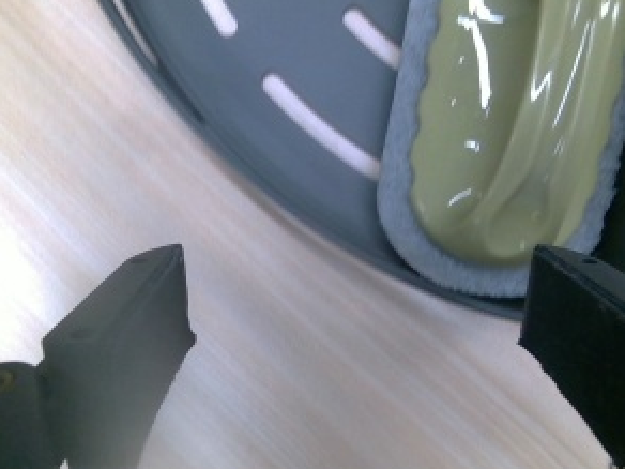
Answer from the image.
Work out how far the spot at pixel <219, 283> is from the tray located at <290, 52>.
10 cm
Tell me the distance between the camera and the tray located at <290, 52>.
18 cm
Find which of the spot at pixel <180, 202> and the spot at pixel <110, 463> lies farther from the camera.
The spot at pixel <180, 202>
